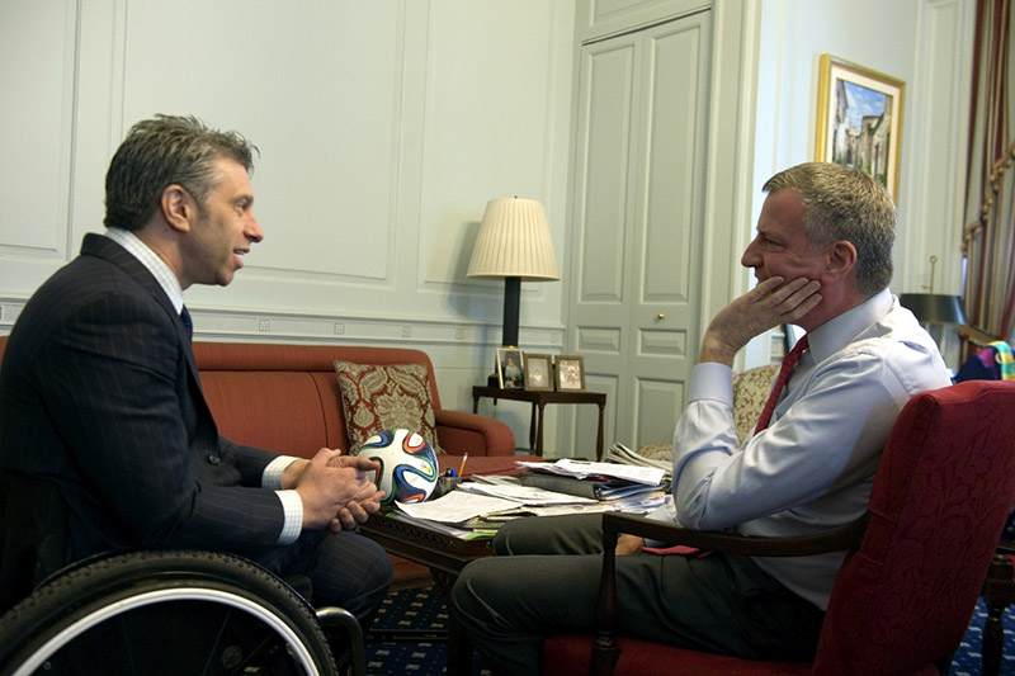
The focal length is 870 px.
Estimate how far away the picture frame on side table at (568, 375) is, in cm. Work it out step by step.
Edges: (569, 355), (569, 392)
Actual span ≈ 19.5 cm
Span in the image = 392 − 355 = 37 px
Depth = focal length × actual span / span in the image = 870 × 19.5 / 37 = 458.5 cm
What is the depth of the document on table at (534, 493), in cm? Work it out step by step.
Edges: (458, 486), (596, 503)
Actual span ≈ 34.9 cm
Span in the image = √((596 − 458)² + (503 − 486)²) = 139 px
Depth = focal length × actual span / span in the image = 870 × 34.9 / 139 = 218.4 cm
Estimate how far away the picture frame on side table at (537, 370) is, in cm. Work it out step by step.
Edges: (538, 353), (538, 391)
Actual span ≈ 19.7 cm
Span in the image = 391 − 353 = 38 px
Depth = focal length × actual span / span in the image = 870 × 19.7 / 38 = 451.0 cm
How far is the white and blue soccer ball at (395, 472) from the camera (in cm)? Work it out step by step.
Edges: (358, 455), (436, 455)
Actual span ≈ 18.8 cm
Span in the image = 436 − 358 = 78 px
Depth = focal length × actual span / span in the image = 870 × 18.8 / 78 = 209.7 cm
